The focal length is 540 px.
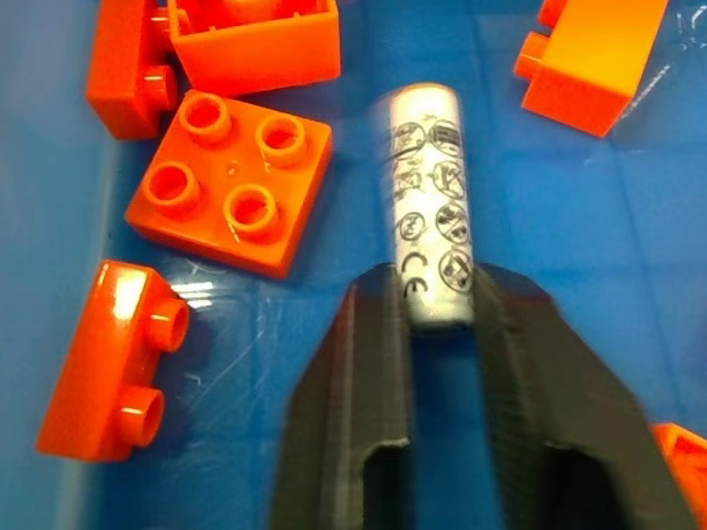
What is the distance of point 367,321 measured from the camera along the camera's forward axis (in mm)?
79

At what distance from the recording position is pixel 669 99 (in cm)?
12.5

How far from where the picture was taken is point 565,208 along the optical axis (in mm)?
115

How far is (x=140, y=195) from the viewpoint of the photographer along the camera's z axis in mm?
103

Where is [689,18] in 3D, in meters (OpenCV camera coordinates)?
(0.085, -0.062, 0.133)

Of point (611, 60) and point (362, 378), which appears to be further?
point (611, 60)

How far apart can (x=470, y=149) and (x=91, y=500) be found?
0.101 m

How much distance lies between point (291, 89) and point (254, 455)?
0.078 m

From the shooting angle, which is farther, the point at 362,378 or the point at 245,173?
the point at 245,173

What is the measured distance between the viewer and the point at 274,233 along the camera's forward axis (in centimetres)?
10.1

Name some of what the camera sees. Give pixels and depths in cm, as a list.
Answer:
- silver battery (429,210): 10.3 cm

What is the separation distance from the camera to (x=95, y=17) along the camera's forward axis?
0.123 metres

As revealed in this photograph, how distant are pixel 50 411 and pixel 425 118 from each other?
0.086 metres

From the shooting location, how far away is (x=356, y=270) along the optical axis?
0.359 ft

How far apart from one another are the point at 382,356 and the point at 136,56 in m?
0.078

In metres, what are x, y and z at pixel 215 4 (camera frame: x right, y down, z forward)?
(-0.030, -0.056, 0.114)

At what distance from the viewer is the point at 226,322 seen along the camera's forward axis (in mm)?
106

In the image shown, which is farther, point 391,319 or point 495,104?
point 495,104
